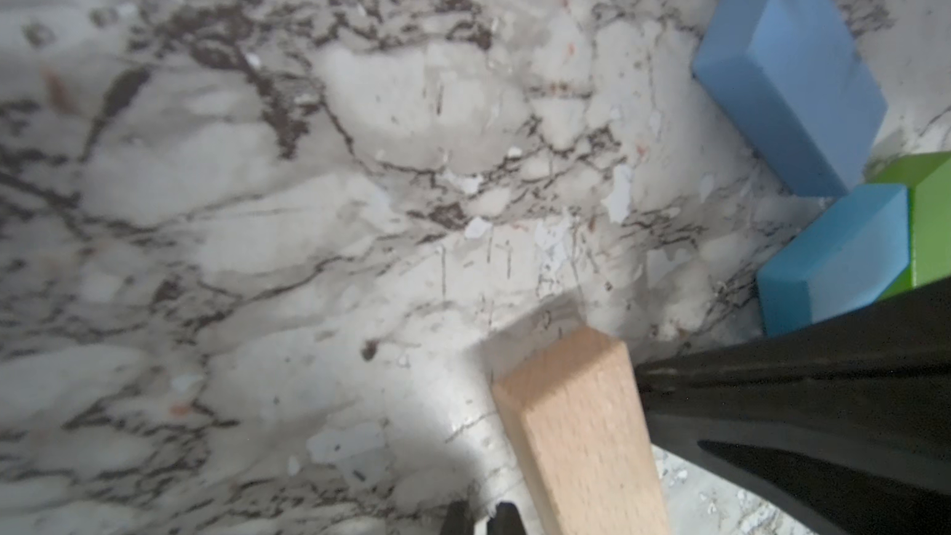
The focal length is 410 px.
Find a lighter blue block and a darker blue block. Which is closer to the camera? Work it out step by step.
Lighter blue block: at (835, 260), depth ≈ 12.3 cm
Darker blue block: at (790, 68), depth ≈ 10.0 cm
Depths: 10.0 < 12.3
Closer to the camera: darker blue block
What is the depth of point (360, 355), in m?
0.083
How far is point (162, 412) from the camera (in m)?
0.071
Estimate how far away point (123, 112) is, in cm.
6.2
